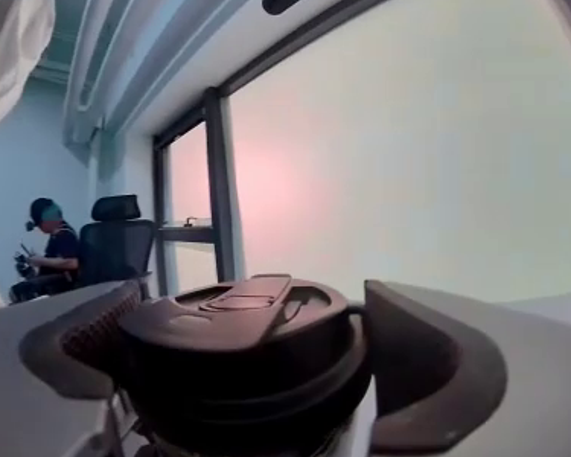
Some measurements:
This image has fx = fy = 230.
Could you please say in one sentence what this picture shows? A dark-lidded container sits between two gripper fingers in a room with large, bright windows, with a person and an office chair in the background.
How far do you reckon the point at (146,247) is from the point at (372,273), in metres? Roughly 1.23 meters.
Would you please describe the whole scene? In the foreground, a gripper's two dark fingers are on either side of a container with a dark lid. Behind it are large, pale, bright windows with dark frames, and pipes run along the ceiling. On the left, a person wearing a cap and dark clothes is near a black office chair with a headrest.
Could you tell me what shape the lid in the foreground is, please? The lid is round.
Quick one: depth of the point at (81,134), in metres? Roughly 1.73 meters.
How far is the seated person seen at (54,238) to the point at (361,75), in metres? Roughly 2.16 meters.
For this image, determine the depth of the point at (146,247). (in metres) Roughly 1.28 meters.
